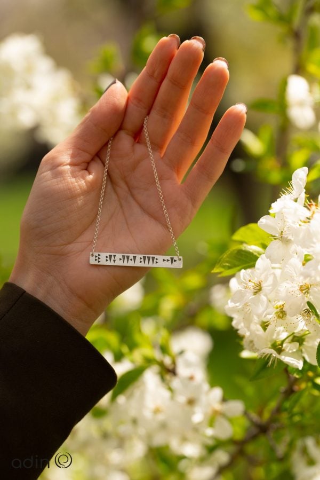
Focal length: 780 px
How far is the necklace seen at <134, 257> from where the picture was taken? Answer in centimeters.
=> Approx. 44.5 centimeters.
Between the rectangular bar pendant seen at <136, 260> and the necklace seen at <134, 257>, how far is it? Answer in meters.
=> Approx. 0.002 meters.
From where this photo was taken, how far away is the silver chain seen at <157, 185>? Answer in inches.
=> Approx. 18.4 inches.
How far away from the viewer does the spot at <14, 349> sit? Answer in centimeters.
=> Approx. 41.3 centimeters.
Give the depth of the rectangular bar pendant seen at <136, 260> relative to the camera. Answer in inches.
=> Approx. 17.5 inches.
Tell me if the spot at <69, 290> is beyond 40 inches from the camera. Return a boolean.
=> False
